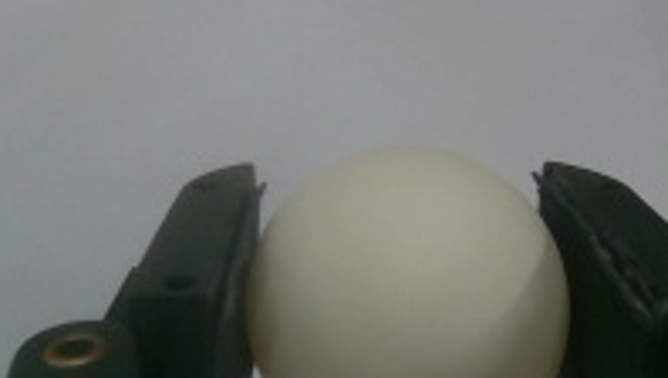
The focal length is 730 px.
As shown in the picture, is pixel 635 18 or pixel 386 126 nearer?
pixel 386 126

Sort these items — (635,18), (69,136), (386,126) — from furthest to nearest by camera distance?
(635,18)
(386,126)
(69,136)

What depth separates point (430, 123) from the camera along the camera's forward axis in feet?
0.73

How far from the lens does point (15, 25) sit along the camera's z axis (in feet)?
0.68

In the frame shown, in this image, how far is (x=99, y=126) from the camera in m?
0.19

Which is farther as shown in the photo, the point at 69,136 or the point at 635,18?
the point at 635,18

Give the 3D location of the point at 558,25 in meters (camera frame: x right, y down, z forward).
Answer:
(0.081, -0.060, 0.266)

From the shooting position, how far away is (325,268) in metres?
0.07

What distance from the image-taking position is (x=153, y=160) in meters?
0.19

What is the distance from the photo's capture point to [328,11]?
0.24 meters

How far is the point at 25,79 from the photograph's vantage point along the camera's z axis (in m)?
0.20

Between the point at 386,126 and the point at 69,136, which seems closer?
the point at 69,136

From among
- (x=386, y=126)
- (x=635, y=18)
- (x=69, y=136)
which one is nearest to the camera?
(x=69, y=136)

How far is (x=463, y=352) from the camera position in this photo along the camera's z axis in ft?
0.23

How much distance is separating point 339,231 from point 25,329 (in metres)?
0.12

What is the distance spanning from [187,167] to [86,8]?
63 mm

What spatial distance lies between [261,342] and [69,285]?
9.8 cm

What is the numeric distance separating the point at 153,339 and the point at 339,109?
15.2 centimetres

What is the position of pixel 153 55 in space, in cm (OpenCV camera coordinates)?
(-5.3, -3.9, 21.2)

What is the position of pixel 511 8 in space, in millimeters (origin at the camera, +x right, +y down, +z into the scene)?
(64, -65, 264)

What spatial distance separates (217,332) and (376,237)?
0.065ft

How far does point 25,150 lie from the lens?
185mm

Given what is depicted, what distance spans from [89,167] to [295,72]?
0.225ft
